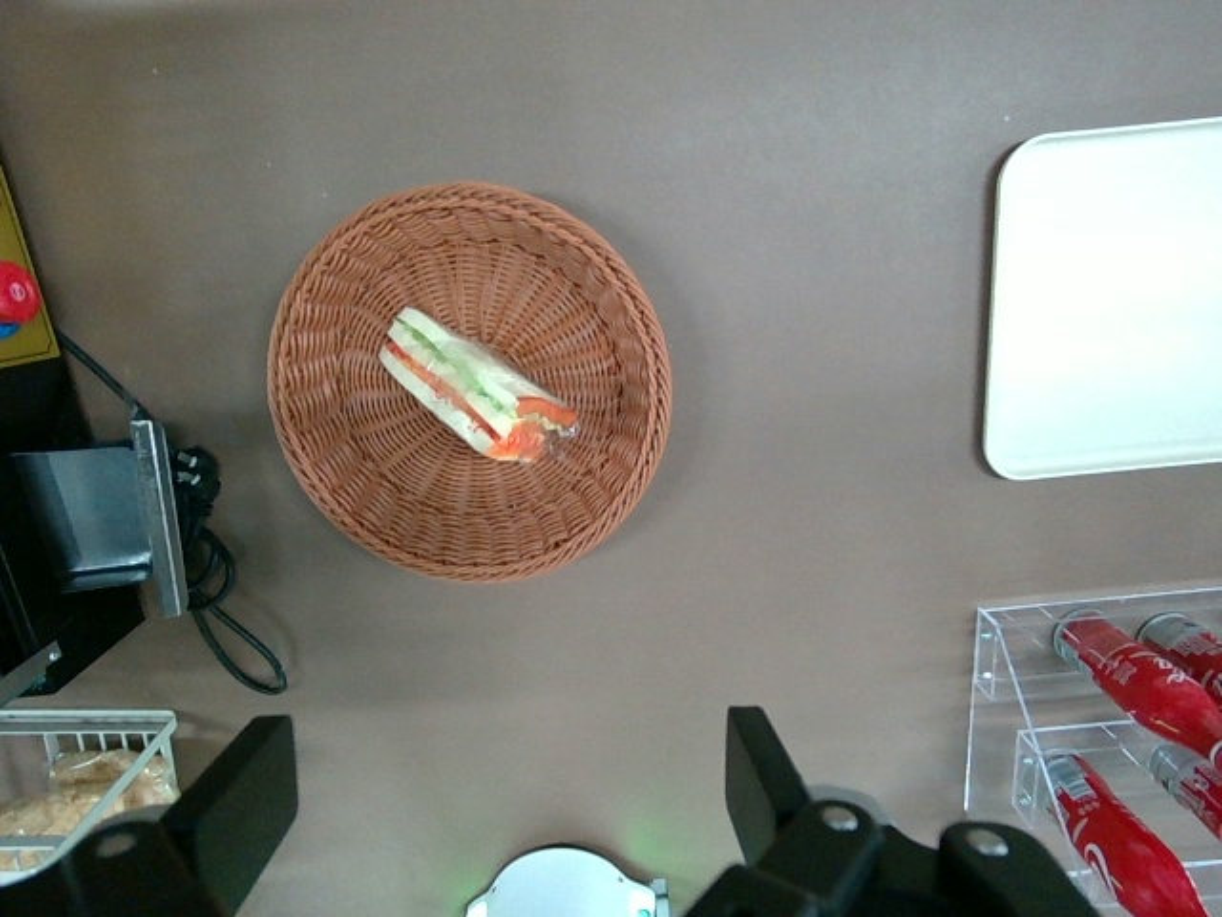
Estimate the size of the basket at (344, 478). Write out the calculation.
True span ≈ 29.2 cm
Edge pixels: (268, 383), (671, 383)
Span in the image = 671 − 268 = 403 px
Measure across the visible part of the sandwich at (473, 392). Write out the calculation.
True span ≈ 5.6 cm
Edge pixels: (448, 429), (496, 360)
Span in the image = √((496 − 448)² + (429 − 360)²) = 84 px
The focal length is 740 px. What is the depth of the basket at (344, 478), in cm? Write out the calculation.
Depth = focal length × true span ÷ span in the image = 740 × 29.2 ÷ 403 = 53.6 cm
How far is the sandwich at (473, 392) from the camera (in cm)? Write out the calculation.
Depth = focal length × true span ÷ span in the image = 740 × 5.6 ÷ 84 = 49.3 cm
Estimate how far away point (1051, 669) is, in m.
0.672
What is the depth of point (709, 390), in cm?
59.6
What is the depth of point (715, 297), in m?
0.575
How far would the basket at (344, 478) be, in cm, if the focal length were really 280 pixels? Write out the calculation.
Depth = focal length × true span ÷ span in the image = 280 × 29.2 ÷ 403 = 20.3 cm
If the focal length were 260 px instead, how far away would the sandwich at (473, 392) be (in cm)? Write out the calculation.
Depth = focal length × true span ÷ span in the image = 260 × 5.6 ÷ 84 = 17.3 cm
